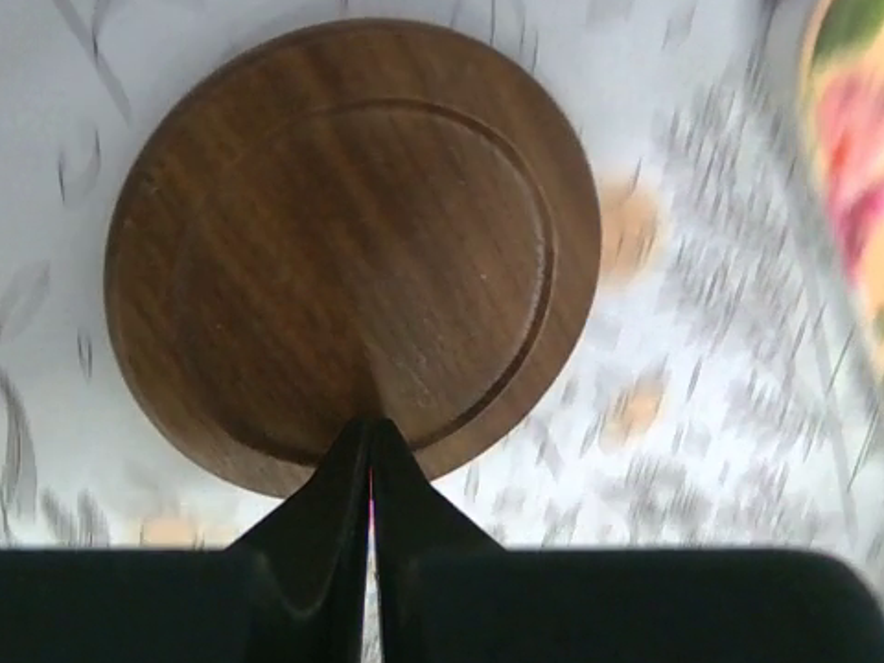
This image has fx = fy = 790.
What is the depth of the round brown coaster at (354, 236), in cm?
13.8
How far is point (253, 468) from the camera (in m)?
0.14
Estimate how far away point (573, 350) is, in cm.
16.7
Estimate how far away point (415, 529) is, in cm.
9.0
